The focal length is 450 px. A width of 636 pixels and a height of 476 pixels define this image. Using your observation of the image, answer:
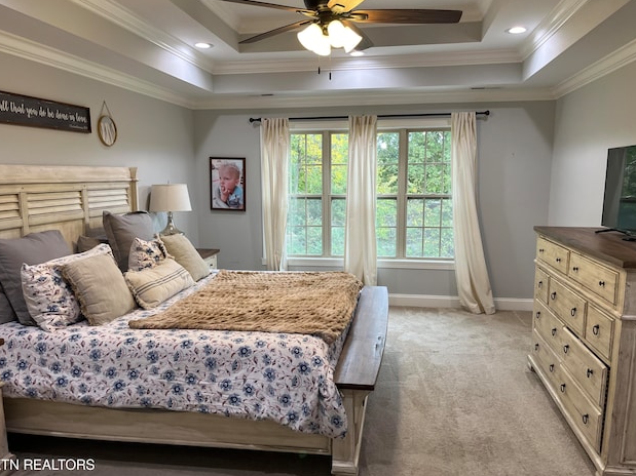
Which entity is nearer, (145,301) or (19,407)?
(19,407)

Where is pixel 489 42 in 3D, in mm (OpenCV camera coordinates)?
(1415, -1613, 3735)

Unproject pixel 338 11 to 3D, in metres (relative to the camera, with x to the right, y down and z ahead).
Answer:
(0.10, -1.12, 2.24)

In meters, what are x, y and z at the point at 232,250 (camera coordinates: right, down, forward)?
(-1.01, 0.15, 5.34)

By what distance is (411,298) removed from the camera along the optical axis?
5.07 m

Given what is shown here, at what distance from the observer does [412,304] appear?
16.6 feet

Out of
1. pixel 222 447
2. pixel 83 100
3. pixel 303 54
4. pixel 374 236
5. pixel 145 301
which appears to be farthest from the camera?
pixel 374 236

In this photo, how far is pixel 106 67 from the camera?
3491 mm

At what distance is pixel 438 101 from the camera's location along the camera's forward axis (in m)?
4.72

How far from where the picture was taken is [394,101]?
4777mm

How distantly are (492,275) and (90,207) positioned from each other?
3950 millimetres

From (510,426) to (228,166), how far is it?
150 inches

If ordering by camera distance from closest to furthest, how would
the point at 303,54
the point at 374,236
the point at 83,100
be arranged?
the point at 83,100 → the point at 303,54 → the point at 374,236

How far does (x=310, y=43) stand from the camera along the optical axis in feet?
7.93

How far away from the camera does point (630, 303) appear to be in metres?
2.03

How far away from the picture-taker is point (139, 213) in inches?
147

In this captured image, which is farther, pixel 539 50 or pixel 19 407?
pixel 539 50

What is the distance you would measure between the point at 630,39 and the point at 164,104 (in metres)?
3.86

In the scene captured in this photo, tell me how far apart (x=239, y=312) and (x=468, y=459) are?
4.88ft

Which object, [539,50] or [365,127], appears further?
[365,127]

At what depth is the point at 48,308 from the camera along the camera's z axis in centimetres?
246

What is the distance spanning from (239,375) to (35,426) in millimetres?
1209

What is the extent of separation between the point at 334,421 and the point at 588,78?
3.47 meters
